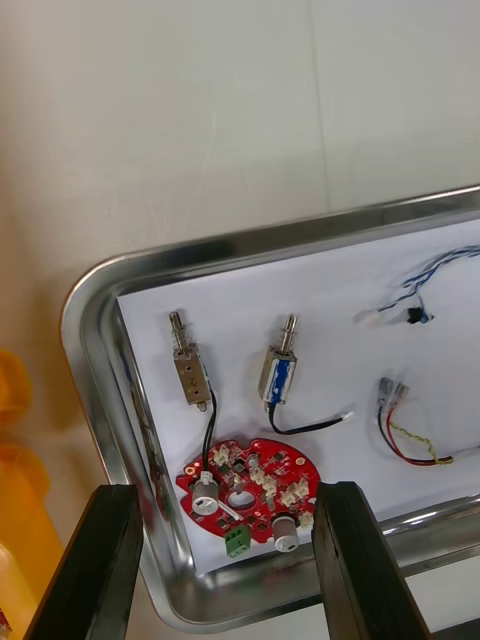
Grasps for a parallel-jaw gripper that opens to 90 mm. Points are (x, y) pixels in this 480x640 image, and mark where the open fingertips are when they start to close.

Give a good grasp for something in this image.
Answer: [[241, 382], [304, 382]]

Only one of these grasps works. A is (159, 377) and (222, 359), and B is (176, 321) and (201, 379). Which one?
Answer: A

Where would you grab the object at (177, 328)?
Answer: [[154, 362], [216, 342]]

